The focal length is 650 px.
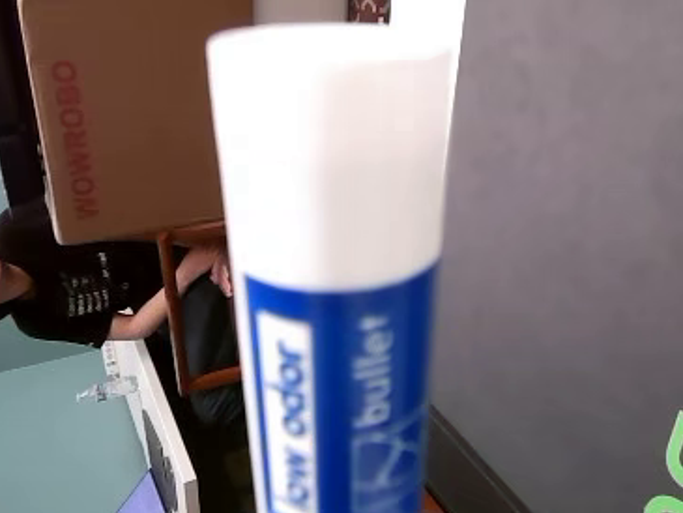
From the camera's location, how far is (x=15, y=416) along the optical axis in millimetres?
2543

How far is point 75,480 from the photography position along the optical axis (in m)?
2.249

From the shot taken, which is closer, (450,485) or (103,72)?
(450,485)

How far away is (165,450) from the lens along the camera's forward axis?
1.699m

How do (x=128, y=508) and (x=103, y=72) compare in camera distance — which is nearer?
(x=103, y=72)

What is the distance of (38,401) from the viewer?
2607 mm

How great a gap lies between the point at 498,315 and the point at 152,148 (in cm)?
47.9

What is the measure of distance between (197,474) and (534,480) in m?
2.065

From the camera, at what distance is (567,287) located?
1.005 ft

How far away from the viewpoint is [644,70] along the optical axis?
0.819 feet

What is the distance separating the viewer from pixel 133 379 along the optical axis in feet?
6.685

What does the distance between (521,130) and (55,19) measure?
48.7 cm

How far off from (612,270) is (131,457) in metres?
2.335

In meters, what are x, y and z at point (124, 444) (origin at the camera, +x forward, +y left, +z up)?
(2.393, 0.783, -0.680)

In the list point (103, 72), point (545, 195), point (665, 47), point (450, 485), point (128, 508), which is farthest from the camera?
point (128, 508)

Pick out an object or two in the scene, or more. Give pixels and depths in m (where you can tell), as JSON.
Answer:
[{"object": "blue marker", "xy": [332, 352]}, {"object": "person", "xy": [14, 287]}, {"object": "cardboard box", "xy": [135, 15], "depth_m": 0.634}]

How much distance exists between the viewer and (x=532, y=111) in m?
0.308

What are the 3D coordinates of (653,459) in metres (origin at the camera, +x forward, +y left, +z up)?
(0.279, -0.135, -0.088)
